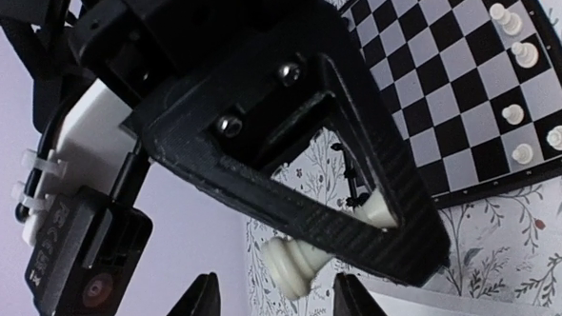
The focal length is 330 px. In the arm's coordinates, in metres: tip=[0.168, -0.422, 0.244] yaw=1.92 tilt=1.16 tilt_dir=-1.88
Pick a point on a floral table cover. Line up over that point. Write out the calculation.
Floral table cover: pixel (516, 240)
Spot straight below the gripper: (527, 207)
Error right in the picture ≈ -0.010 m
Error up in the picture ≈ -0.028 m
Picture right, in the arm's axes = (cos(yaw), sin(yaw)) = (cos(1.92), sin(1.92)) = (-0.342, 0.940)
Picture up, in the arm's axes = (-sin(yaw), cos(yaw)) = (-0.940, -0.342)
Move = error right × picture right + error up × picture up = -0.010 × (-0.342, 0.940) + (-0.028) × (-0.940, -0.342) = (0.030, 0.000) m
New position = tip + move = (0.168, -0.422) + (0.030, 0.000) = (0.198, -0.422) m
Length of the move = √(0.030² + 0.000²) = 0.030 m
Lined up to begin with (within 0.02 m)? 0.030 ≥ 0.02, so no
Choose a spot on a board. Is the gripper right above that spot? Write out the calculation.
Board: pixel (442, 62)
Spot straight below the gripper: (527, 207)
Error right in the picture ≈ -0.067 m
Error up in the picture ≈ 0.136 m
Picture right, in the arm's axes = (cos(yaw), sin(yaw)) = (cos(1.92), sin(1.92)) = (-0.342, 0.940)
Picture up, in the arm's axes = (-sin(yaw), cos(yaw)) = (-0.940, -0.342)
Move = error right × picture right + error up × picture up = -0.067 × (-0.342, 0.940) + 0.136 × (-0.940, -0.342) = (-0.105, -0.109) m
New position = tip + move = (0.168, -0.422) + (-0.105, -0.109) = (0.063, -0.531) m
Length of the move = √((-0.105)² + (-0.109)²) = 0.151 m
Lined up (within 0.02 m)? 0.151 ≥ 0.02, so no
